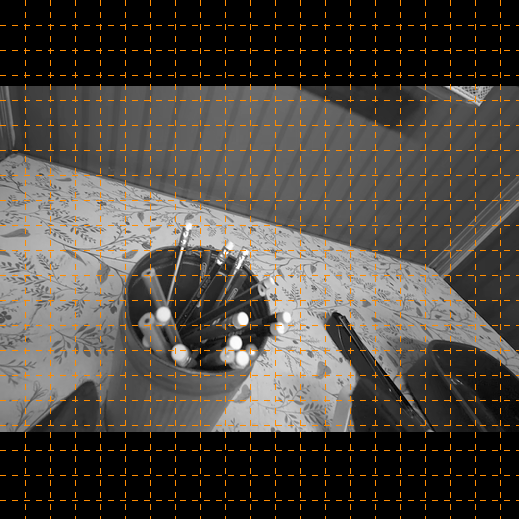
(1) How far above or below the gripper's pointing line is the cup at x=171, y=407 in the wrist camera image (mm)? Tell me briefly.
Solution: Should be 56 millimeters down.
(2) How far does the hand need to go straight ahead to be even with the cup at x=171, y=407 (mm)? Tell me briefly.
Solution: Approx. 33 millimeters.
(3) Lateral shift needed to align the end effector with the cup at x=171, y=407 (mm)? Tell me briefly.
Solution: Roughly 30 millimeters to the left.
